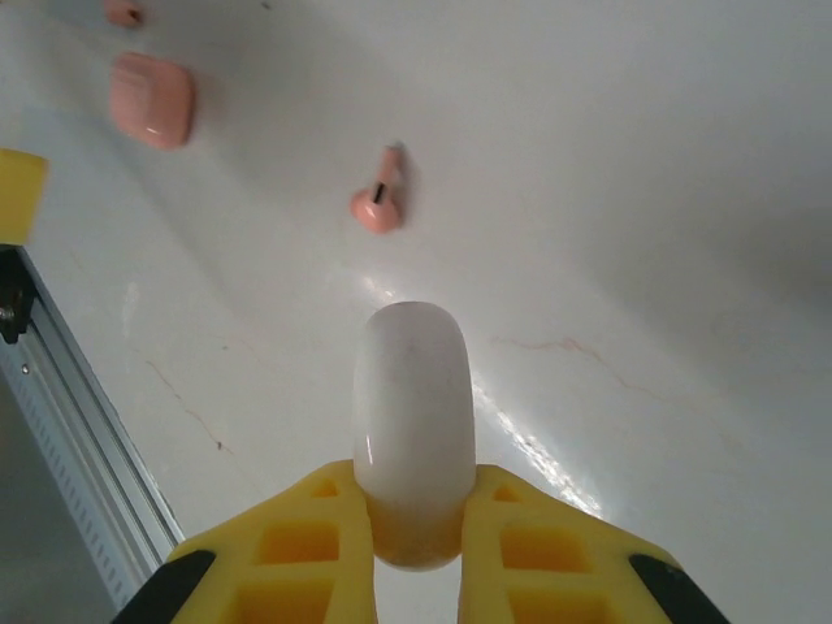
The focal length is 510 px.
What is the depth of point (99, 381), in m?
0.372
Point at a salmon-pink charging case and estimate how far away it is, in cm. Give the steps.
Position in the image: (151, 90)
Edge pixels: (142, 140), (160, 60)
Size in pixels = sqrt((160 - 142)**2 + (140 - 60)**2) = 82 px
Physical size ~ 4.2 cm
Depth = focal length * physical size / size in pixels = 510 * 4.2 / 82 = 26.1 cm
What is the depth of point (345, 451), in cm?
22.9
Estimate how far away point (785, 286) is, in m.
0.131
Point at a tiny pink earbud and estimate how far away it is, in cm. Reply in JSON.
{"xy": [373, 207], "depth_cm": 18.8}
